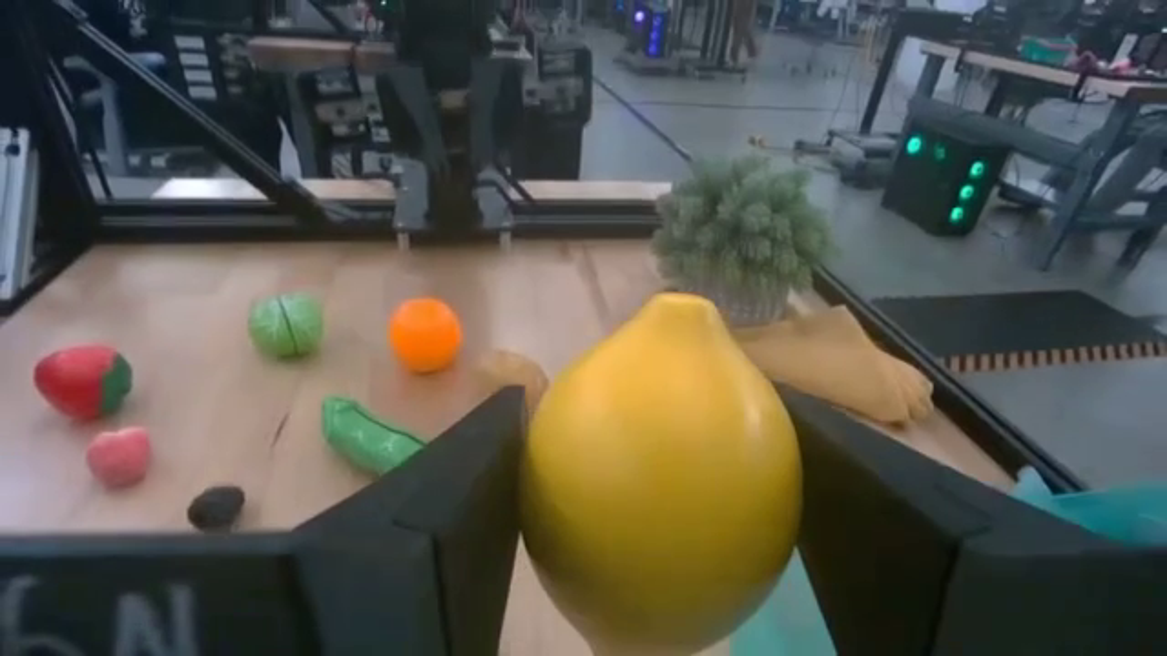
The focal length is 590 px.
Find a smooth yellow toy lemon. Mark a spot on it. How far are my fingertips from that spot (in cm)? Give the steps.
Where the fingertips would meet: pixel (639, 423), depth ≈ 10.9 cm
Smooth yellow toy lemon: pixel (662, 467), depth ≈ 7.9 cm
Forward = object depth − fingertip depth = 7.9 − 10.9 = -3.0 cm
Right of the fingertips ≈ 0.0 cm
Down from the fingertips ≈ 0.1 cm
Total distance = √(forward² + right² + down²) = √((-3.0)² + 0.0² + 0.1²) = 3.0 cm
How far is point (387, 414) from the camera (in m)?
0.405
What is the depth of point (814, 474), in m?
0.085
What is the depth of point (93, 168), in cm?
56.6
